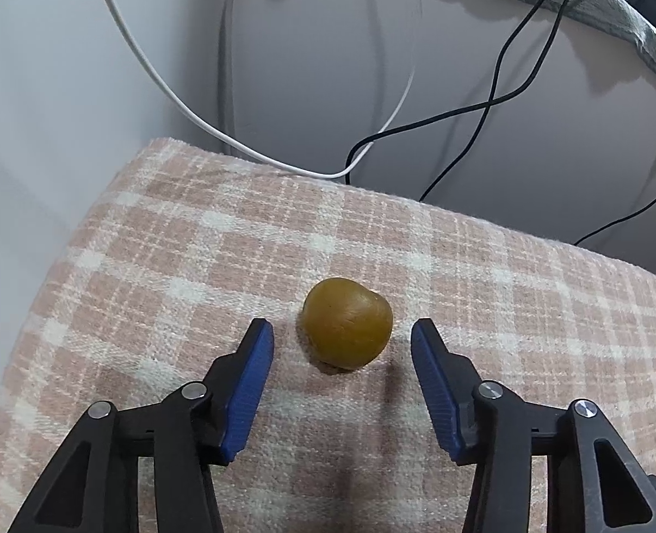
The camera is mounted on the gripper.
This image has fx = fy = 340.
The greenish-brown fruit at pixel (346, 330) lies at roughly 11 centimeters from the camera.
The depth of the plaid cloth at pixel (540, 315) is 15 centimeters.
Between the plaid cloth at pixel (540, 315) and the greenish-brown fruit at pixel (346, 330), the distance is 12 centimeters.
The distance between the lens and the point at (441, 193) is 36 centimeters.
Relative to the camera, the point at (211, 234) sits at a depth of 15 centimeters.
A straight line from the point at (88, 44) to the point at (372, 380) would be 19 centimeters long.
Straight-line distance, the point at (412, 114) to the point at (569, 394): 27 centimeters.
